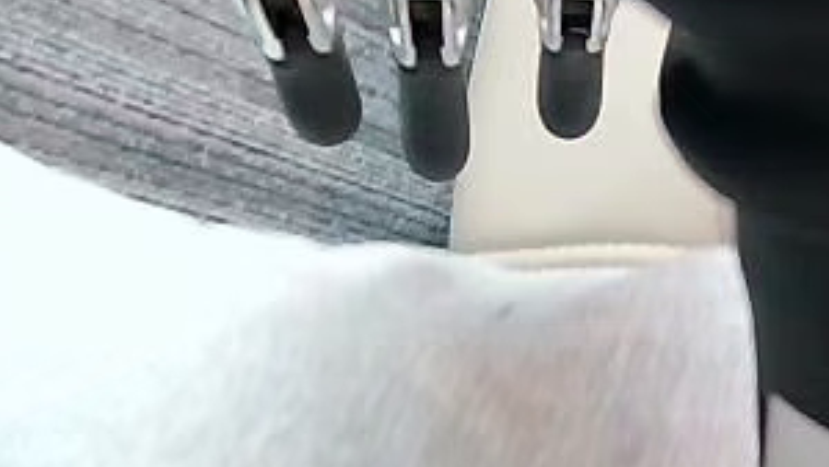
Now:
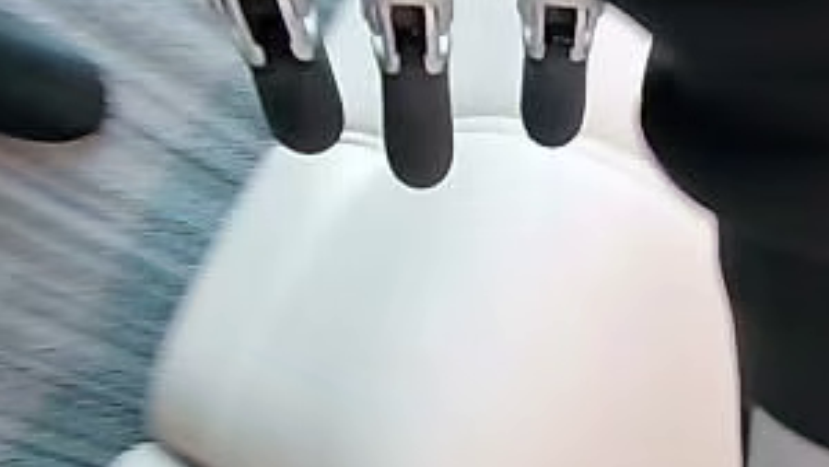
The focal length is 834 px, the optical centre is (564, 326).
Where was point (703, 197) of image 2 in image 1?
on the gripper
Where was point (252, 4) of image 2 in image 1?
on the gripper
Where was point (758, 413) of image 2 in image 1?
on the gripper
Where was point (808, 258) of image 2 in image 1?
on the gripper
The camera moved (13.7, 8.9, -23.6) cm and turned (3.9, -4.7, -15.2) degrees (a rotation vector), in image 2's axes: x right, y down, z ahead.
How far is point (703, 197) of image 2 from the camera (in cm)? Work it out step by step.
Match in image 1: it moves with the camera, so can't triangulate
Depth by eye ≈ 6.5 cm
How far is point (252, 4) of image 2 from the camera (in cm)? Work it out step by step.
Match in image 1: it moves with the camera, so can't triangulate
Depth by eye ≈ 14.6 cm
